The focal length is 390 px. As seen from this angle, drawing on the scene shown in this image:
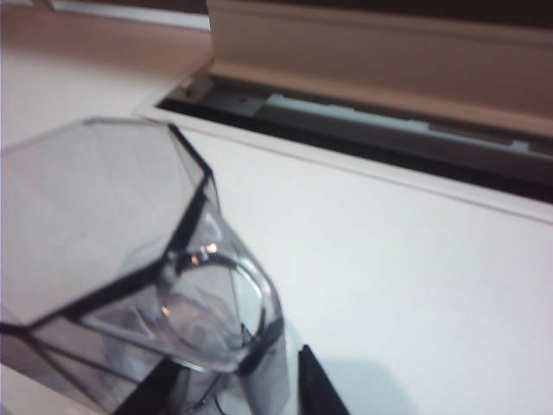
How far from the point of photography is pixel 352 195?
23.9cm

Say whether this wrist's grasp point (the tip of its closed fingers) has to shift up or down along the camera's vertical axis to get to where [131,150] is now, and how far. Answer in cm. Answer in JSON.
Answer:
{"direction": "up", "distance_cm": 5.8}

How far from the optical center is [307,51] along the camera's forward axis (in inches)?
12.95

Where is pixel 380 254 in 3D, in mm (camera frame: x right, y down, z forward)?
(52, 26, 207)

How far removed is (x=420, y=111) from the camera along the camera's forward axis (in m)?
0.292

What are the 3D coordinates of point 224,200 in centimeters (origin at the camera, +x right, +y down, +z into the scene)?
(-3.6, -0.4, 24.9)

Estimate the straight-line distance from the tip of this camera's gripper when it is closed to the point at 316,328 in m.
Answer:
0.093

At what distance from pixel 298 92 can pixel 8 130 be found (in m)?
0.248

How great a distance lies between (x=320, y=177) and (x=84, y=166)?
147mm

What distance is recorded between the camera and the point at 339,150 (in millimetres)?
271

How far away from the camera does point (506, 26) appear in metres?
0.252

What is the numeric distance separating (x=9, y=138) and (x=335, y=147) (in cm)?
26.9

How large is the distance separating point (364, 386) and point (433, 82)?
0.227 metres

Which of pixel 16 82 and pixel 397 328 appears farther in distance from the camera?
pixel 16 82

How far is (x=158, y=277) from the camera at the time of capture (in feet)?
0.293

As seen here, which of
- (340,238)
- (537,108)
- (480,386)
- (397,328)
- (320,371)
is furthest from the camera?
(537,108)

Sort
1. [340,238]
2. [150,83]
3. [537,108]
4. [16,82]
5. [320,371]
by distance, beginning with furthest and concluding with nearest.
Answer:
[16,82]
[150,83]
[537,108]
[340,238]
[320,371]

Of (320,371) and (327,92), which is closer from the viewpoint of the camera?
(320,371)

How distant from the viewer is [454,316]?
18.0 centimetres

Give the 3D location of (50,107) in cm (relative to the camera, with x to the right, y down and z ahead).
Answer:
(-20.7, -8.8, 35.4)

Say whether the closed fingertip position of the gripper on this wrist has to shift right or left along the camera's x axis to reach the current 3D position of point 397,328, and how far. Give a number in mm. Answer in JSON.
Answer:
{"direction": "right", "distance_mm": 61}

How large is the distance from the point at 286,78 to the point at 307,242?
18.5cm

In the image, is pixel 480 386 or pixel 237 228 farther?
pixel 237 228

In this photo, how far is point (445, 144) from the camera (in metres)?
0.263

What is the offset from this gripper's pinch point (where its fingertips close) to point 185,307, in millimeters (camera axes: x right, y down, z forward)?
(-13, -14, -4)

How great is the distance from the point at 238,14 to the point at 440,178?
0.223m

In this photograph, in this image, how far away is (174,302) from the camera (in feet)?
0.293
